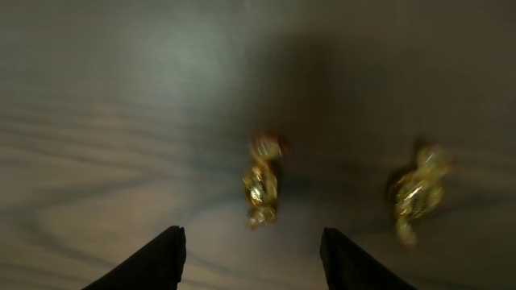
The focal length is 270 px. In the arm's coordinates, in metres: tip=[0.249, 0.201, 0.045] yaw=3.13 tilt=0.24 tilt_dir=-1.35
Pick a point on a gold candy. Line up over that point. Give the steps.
Gold candy: pixel (262, 181)
Going straight down, the gripper lands at: (263, 180)
Gap right in the image ~ 0.000 m
Gap up in the image ~ -0.001 m
Image right, in the arm's axes = (cos(yaw), sin(yaw)) = (cos(3.13), sin(3.13)) = (-1.000, 0.012)
Image up, in the arm's axes = (-sin(yaw), cos(yaw)) = (-0.012, -1.000)
Move = gap right * image right + gap up * image up = 0.000 * (-1.000, 0.012) + (-0.001) * (-0.012, -1.000) = (0.000, 0.001) m
Target = tip + move = (0.249, 0.201) + (0.000, 0.001) = (0.249, 0.202) m
Distance to move = sqrt(0.000**2 + 0.001**2) = 0.001 m
Lined up before the move (within 0.02 m)? 0.001 < 0.02, so yes
